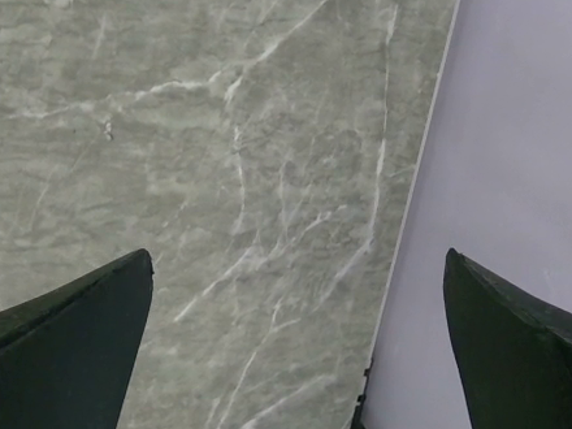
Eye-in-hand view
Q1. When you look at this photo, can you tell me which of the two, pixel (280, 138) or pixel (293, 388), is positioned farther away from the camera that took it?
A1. pixel (293, 388)

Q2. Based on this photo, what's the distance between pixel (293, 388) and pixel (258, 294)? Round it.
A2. roughly 0.10 m

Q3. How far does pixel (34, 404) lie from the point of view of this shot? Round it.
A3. roughly 0.09 m

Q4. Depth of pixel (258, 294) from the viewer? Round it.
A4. roughly 0.43 m

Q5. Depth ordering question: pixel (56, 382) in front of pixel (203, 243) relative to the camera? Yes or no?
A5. yes

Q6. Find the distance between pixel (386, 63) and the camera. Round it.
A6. roughly 0.42 m

